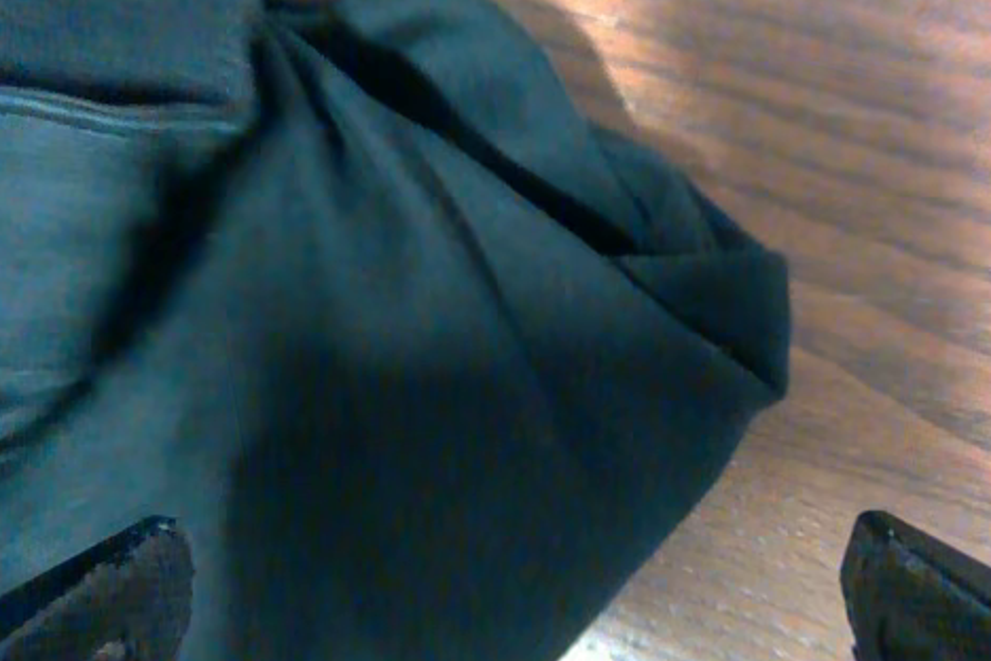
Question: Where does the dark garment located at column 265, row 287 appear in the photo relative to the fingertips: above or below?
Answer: above

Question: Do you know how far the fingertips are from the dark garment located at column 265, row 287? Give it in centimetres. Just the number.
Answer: 8.9

